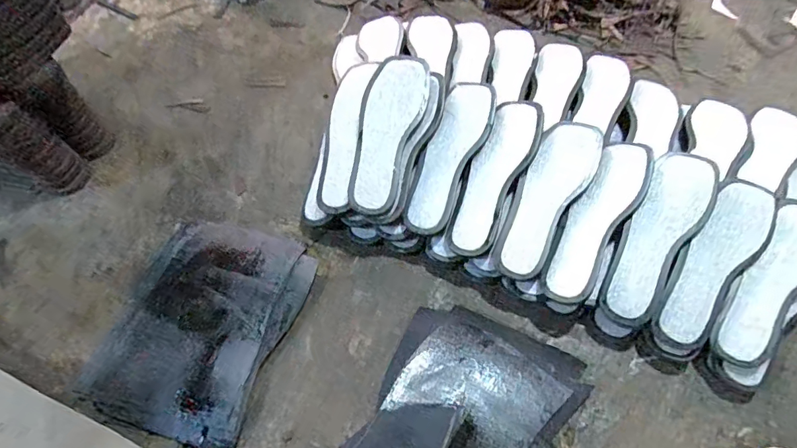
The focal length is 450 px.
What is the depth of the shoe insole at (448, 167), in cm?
63.2
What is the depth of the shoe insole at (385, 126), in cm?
63.3
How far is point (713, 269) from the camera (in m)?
0.553
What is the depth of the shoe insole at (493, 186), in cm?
61.4
